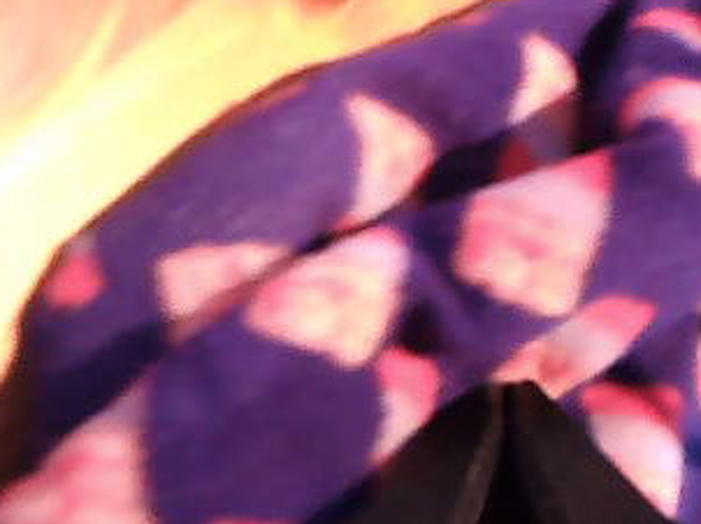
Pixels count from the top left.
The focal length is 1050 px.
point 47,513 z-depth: 9.9 centimeters
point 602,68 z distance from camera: 13.9 centimeters
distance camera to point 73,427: 10.9 centimeters
